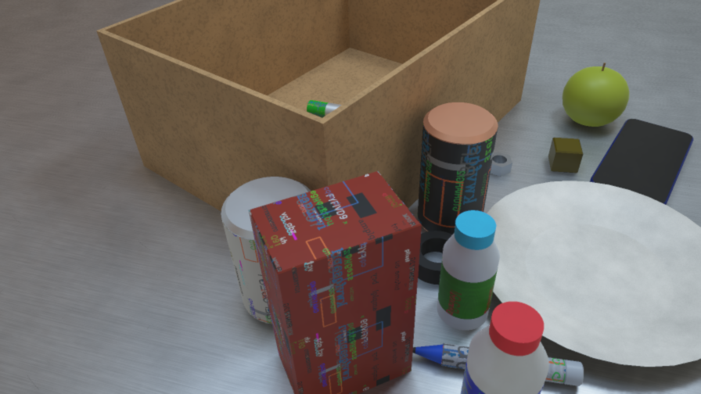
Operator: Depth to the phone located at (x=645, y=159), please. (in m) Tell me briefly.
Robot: Approximately 0.613 m.
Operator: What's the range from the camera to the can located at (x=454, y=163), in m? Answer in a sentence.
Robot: The depth is 0.474 m.
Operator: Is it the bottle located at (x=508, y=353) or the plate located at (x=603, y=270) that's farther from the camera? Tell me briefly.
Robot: Farther: the plate
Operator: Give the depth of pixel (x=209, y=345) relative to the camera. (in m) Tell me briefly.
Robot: 0.451 m from the camera.
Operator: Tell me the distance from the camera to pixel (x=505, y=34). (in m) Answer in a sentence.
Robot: I'd say 0.604 m.
